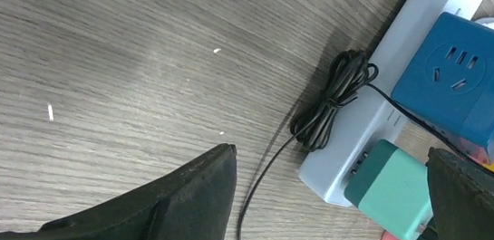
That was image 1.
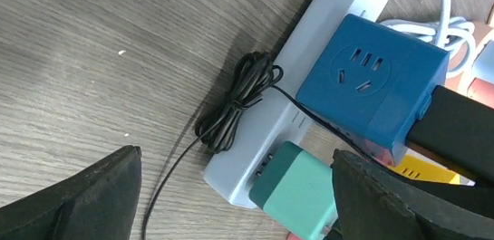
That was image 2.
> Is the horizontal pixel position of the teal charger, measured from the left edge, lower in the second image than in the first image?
Yes
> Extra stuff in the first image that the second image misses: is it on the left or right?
Left
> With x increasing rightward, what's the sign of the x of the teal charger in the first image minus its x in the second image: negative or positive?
Positive
